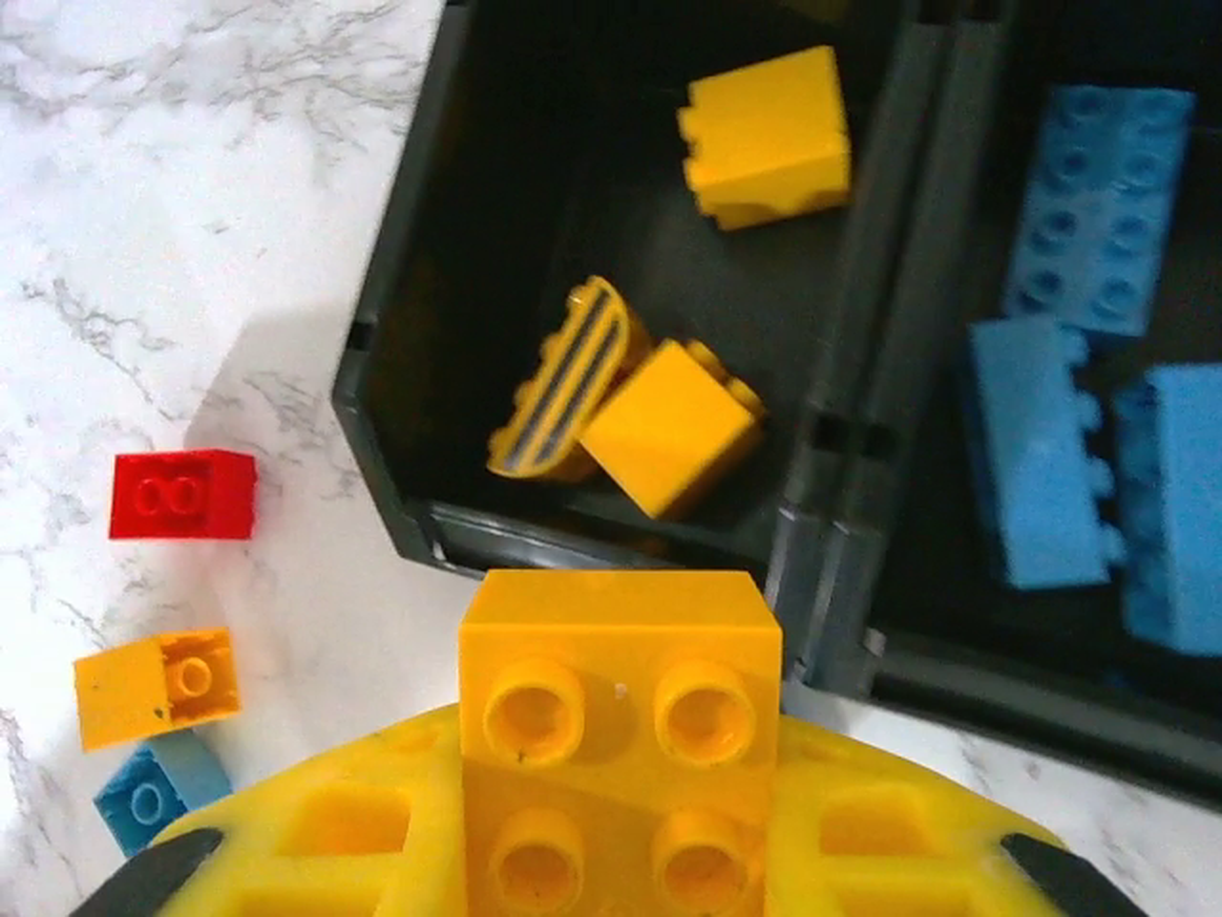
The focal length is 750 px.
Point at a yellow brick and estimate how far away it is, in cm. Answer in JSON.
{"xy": [621, 692], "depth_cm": 7.2}
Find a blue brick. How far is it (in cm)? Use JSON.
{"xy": [1104, 170], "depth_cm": 18.6}
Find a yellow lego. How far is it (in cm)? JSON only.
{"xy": [766, 132], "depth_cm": 20.3}
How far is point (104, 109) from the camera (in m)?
0.335
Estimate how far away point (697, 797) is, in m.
0.071
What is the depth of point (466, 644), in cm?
7.2
